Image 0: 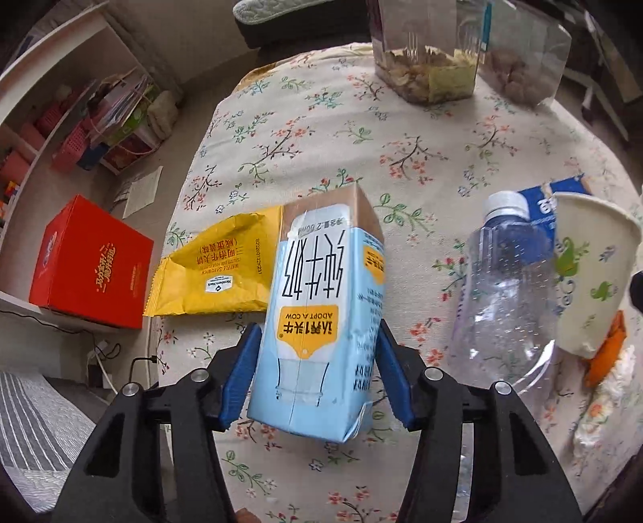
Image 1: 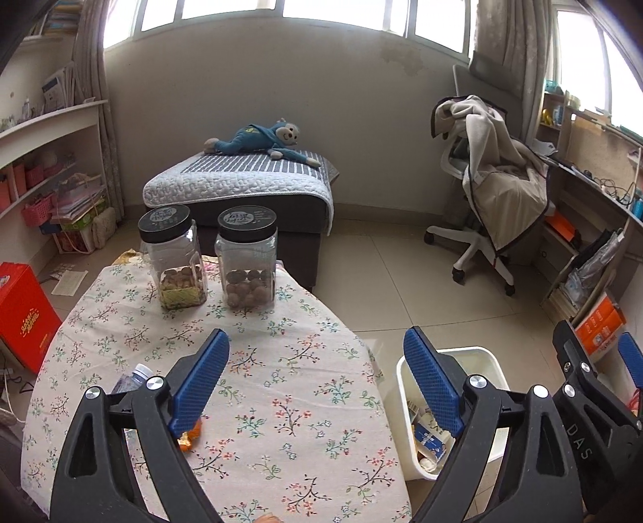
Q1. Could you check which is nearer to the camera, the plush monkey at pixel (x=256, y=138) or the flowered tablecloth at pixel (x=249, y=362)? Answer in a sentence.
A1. Looking at the plush monkey at pixel (x=256, y=138) and the flowered tablecloth at pixel (x=249, y=362), what sits nearer the lens is the flowered tablecloth.

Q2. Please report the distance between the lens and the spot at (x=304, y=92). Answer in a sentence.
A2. Measured from the camera, the spot at (x=304, y=92) is 92.9 centimeters away.

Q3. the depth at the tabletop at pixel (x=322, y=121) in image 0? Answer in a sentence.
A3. The distance from the camera to the tabletop at pixel (x=322, y=121) in image 0 comes out to 20.6 centimeters.

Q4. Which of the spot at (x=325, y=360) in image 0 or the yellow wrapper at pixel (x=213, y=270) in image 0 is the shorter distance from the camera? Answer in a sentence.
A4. Of the spot at (x=325, y=360) in image 0 and the yellow wrapper at pixel (x=213, y=270) in image 0, the shallower in depth is the spot at (x=325, y=360) in image 0.

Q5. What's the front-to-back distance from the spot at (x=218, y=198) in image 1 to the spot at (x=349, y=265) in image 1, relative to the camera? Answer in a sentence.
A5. The difference in camera distance, the spot at (x=349, y=265) in image 1 minus the spot at (x=218, y=198) in image 1, is 41.0 centimeters.

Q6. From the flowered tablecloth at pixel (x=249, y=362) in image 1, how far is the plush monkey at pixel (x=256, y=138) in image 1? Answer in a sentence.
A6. The flowered tablecloth at pixel (x=249, y=362) in image 1 and the plush monkey at pixel (x=256, y=138) in image 1 sit about 78.5 centimeters from each other.

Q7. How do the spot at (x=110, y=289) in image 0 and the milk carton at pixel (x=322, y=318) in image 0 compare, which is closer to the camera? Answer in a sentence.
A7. Of the milk carton at pixel (x=322, y=318) in image 0 and the spot at (x=110, y=289) in image 0, the one nearer the lens is the milk carton at pixel (x=322, y=318) in image 0.

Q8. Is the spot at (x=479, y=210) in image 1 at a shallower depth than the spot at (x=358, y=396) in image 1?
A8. no

